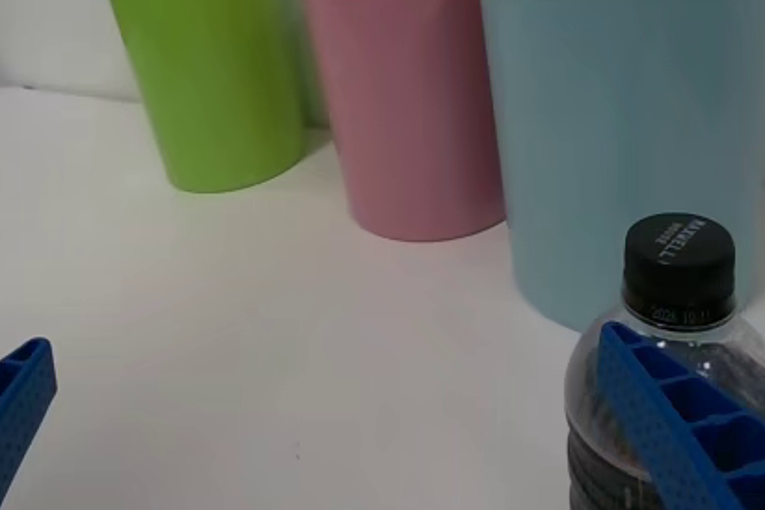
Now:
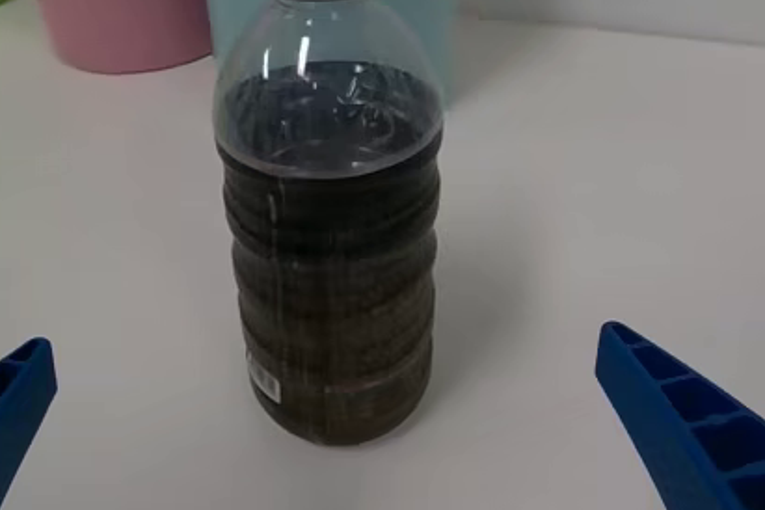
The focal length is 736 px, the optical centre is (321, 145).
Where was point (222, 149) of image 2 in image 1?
[574, 428]
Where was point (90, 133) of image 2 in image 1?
[393, 308]
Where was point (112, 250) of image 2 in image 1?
[427, 442]
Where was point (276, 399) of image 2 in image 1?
out of view
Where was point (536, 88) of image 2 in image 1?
out of view
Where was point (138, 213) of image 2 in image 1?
[447, 403]
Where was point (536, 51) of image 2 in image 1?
out of view
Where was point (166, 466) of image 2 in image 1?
out of view
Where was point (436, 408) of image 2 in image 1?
out of view
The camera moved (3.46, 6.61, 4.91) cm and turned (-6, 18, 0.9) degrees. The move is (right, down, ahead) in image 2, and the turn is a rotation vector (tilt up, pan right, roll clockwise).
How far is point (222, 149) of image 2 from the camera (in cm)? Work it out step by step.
Match in image 1: (574, 428)
Lens distortion: small
With the camera's turn undone = (574, 428) rotated by (6, -18, -0.9) degrees = (333, 328)
Parallax in y = 328 - 149 = 179 px
Pixels from centre = 328 - 145 = 183 px
Depth = (focal length * move down - pixels from centre * move ahead) / parallax = (736 * 6.61 - 183 * 4.91) / 179 = (4864.96 - 898.53) / 179 = 3966.43 / 179 = 22.2 cm
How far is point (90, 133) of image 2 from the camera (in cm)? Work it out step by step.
Match in image 1: (393, 308)
Lens distortion: small
With the camera's turn undone = (393, 308) rotated by (6, -18, -0.9) degrees = (162, 231)
Parallax in y = 231 - 133 = 98 px
Pixels from centre = 231 - 145 = 86 px
Depth = (focal length * move down - pixels from centre * move ahead) / parallax = (736 * 6.61 - 86 * 4.91) / 98 = (4864.96 - 422.26) / 98 = 4442.7 / 98 = 45.3 cm
